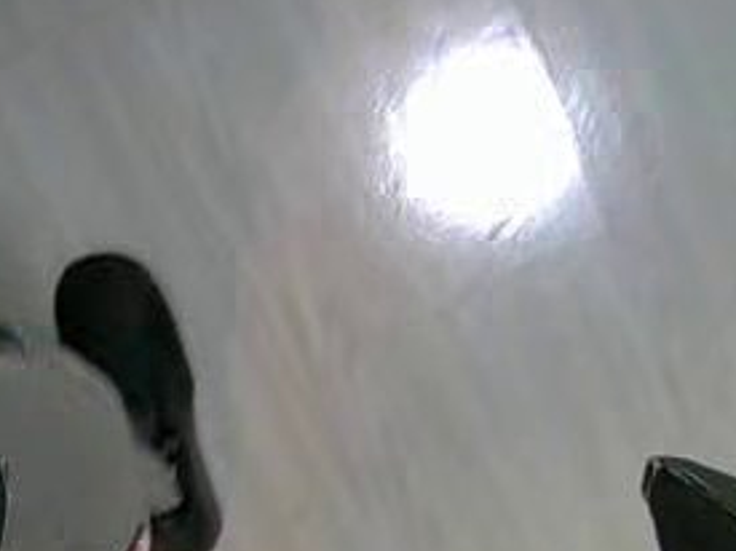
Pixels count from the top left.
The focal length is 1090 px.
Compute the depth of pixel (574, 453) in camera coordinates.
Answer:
Depth: 0.628 m.
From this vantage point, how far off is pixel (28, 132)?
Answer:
About 0.588 m.
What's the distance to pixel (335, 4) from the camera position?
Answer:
Depth: 0.603 m.
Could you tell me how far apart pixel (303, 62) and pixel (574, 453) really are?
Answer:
Straight line: 0.268 m.
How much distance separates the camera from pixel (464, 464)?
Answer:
I'd say 0.622 m.
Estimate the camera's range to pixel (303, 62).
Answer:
I'd say 0.603 m.
